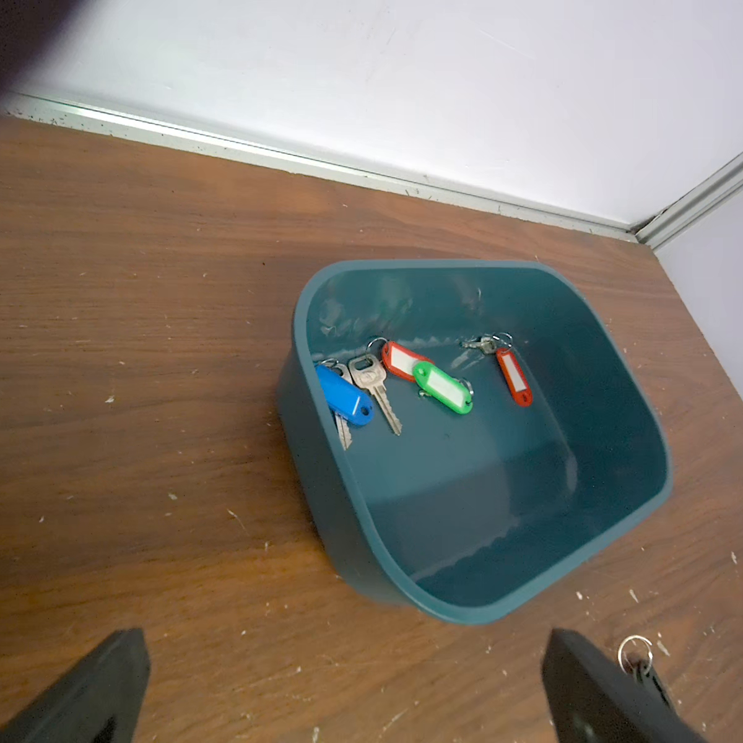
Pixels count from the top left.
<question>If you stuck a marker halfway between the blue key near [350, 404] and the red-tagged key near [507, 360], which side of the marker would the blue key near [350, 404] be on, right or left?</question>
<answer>left</answer>
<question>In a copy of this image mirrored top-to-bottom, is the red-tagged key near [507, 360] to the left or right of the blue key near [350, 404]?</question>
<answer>right</answer>
